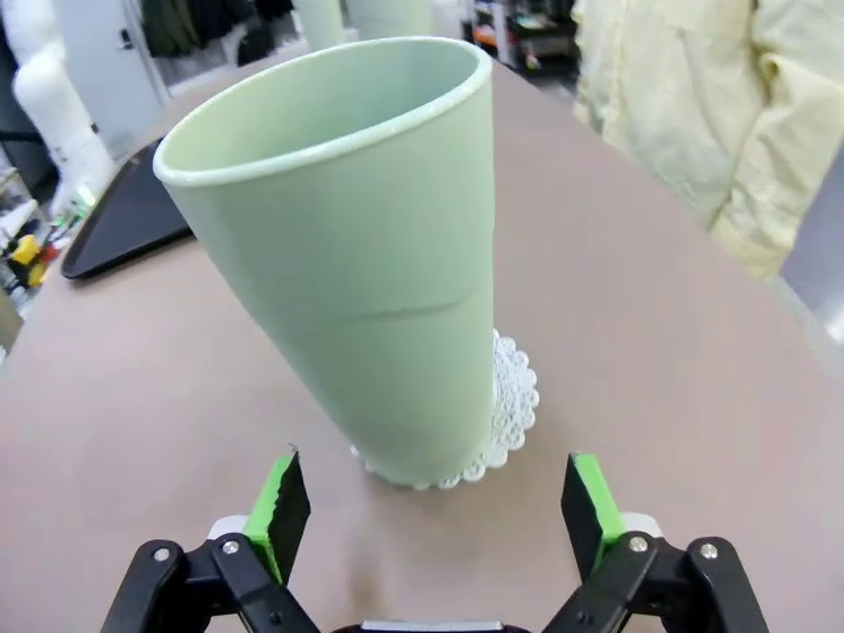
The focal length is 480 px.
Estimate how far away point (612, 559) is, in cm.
8.6
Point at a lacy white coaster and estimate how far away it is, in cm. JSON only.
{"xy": [514, 385], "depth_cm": 22.5}
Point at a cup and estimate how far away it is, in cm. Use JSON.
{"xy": [332, 181], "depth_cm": 8.2}
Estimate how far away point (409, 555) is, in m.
0.18
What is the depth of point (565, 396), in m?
0.22
